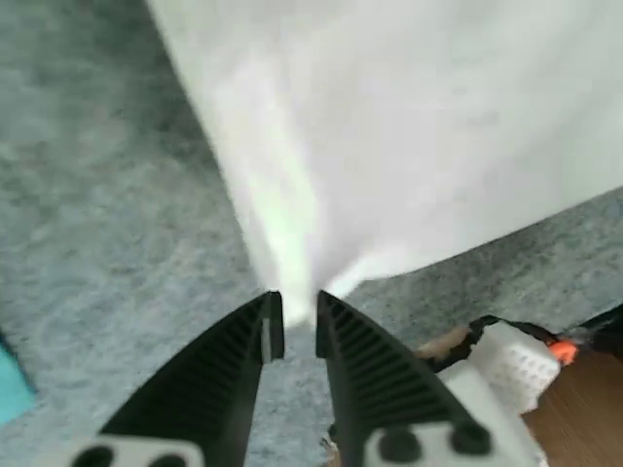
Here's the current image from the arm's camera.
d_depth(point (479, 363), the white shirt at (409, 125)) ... 0.09 m
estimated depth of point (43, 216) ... 0.12 m
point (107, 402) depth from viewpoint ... 0.18 m
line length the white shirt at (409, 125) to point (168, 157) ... 0.07 m
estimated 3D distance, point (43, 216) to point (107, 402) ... 0.09 m
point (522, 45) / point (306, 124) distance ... 0.06 m
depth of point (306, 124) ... 0.12 m
